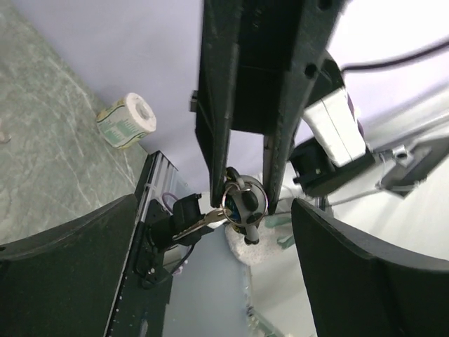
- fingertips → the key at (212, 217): 37 centimetres.
